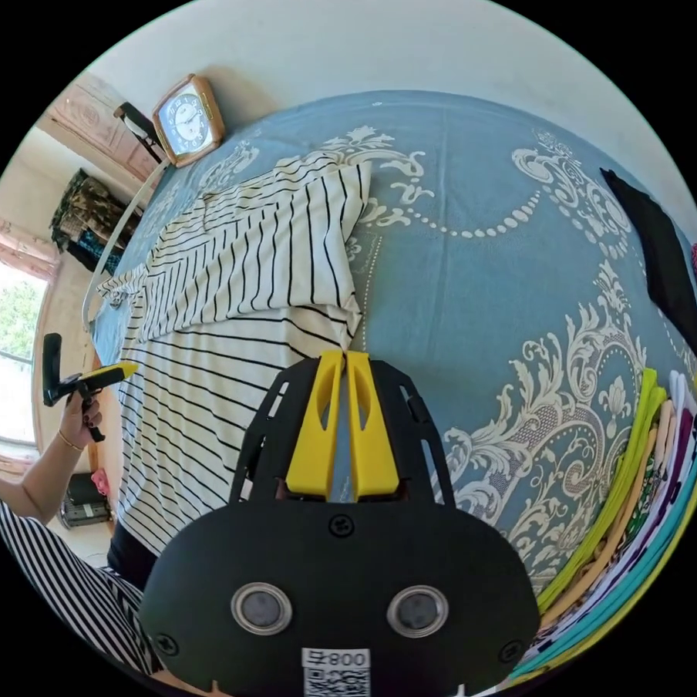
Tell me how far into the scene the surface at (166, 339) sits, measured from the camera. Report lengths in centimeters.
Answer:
33.1 cm.
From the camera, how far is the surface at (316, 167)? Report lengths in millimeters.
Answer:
304 mm.
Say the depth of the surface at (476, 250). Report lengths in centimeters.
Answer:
21.8 cm.
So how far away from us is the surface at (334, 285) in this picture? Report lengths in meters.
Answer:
0.228 m.
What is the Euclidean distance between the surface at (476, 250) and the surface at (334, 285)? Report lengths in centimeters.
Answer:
17.5 cm.
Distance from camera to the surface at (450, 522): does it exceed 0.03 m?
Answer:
Yes.
